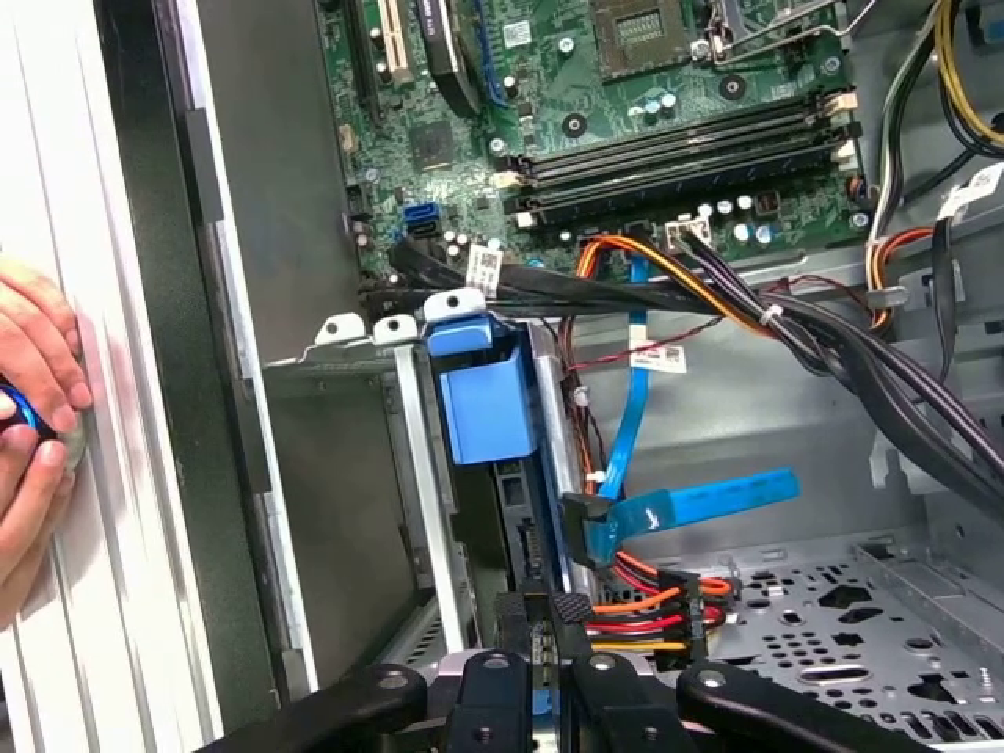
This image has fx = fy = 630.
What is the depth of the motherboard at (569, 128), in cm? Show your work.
Physical span ≈ 24.2 cm
Endpoints: (339, 143), (853, 110)
Apparent span = √((853 - 339)² + (143 - 110)²) = 515 px
Depth = focal length × physical span / apparent span = 630 × 24.2 / 515 = 29.6 cm
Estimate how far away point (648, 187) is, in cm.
27.9
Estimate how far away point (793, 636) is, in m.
0.234
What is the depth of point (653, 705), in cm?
9.3
